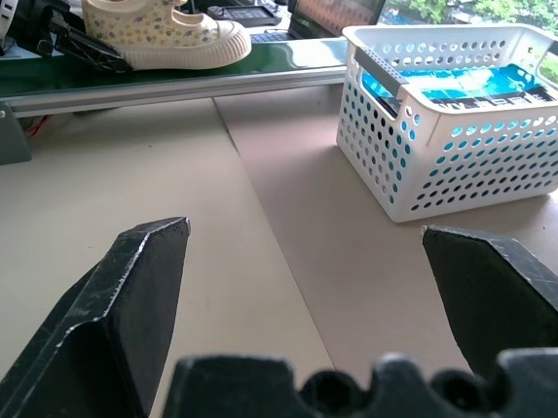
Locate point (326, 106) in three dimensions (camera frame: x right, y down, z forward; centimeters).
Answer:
(6.5, -14.0, 52.6)

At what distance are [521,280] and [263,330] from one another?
0.220 metres

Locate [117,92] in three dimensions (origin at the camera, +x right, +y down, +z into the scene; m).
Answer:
(-0.159, -0.115, 0.380)

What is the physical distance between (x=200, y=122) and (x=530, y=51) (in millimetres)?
396

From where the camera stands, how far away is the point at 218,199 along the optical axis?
1.186ft

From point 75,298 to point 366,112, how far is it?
353 millimetres

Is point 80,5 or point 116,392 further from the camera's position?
point 80,5

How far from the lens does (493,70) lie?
1.462 feet

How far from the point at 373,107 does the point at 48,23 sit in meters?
0.315

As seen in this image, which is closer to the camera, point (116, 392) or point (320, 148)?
point (116, 392)

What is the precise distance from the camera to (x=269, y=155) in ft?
1.415

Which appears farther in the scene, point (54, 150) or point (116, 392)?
point (54, 150)

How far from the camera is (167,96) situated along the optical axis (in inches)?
15.93

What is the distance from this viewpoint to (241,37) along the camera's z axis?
42.8cm

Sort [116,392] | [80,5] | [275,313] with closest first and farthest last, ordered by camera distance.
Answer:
1. [116,392]
2. [275,313]
3. [80,5]

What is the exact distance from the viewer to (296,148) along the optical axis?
0.448 meters

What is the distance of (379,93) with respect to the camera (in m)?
0.360

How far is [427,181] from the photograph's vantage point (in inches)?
13.17

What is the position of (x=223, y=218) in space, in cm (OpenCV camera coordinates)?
(-4.9, 0.8, 34.4)

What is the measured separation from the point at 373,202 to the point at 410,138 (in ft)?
0.299

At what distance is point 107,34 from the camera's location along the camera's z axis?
14.91 inches

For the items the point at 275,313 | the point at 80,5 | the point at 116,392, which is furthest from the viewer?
the point at 80,5

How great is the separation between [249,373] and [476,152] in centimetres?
33.9
